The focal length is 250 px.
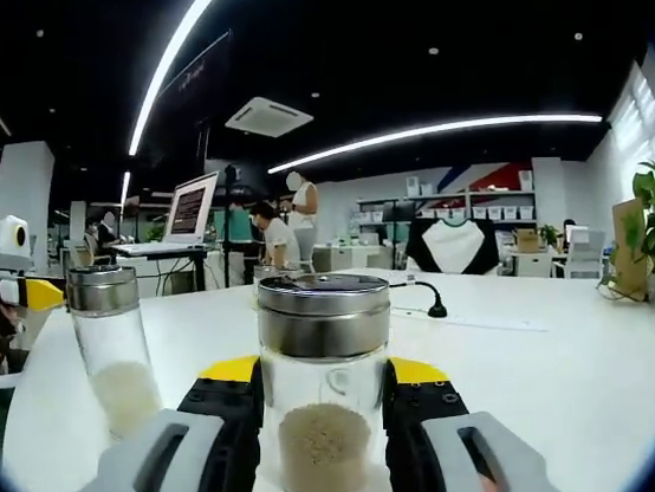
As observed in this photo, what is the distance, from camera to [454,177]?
448.0 cm

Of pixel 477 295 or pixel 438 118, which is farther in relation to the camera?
pixel 438 118

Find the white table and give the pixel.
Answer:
(563,366)

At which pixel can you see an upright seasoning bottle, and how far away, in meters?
(323, 389), 0.079 meters

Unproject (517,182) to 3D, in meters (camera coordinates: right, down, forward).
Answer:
(3.549, -1.184, 3.570)

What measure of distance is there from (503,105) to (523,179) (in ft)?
5.505

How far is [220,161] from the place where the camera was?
2014 mm

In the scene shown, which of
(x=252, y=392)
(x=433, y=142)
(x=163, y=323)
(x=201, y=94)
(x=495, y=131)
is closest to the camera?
(x=252, y=392)

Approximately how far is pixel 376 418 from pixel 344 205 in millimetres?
5893

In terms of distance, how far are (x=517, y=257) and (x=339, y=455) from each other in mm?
2799

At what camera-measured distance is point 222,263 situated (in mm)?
1892

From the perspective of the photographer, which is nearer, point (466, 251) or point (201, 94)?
point (201, 94)

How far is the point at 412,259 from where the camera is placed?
1183 mm

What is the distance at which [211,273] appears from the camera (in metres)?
1.856

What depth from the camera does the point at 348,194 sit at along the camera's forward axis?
5810 millimetres

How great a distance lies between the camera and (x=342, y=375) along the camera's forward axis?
0.262 ft

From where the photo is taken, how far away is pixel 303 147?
14.364 ft

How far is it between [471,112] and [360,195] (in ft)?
10.598

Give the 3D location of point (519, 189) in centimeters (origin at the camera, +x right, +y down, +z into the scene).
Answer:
(355.4, -104.1, 353.0)
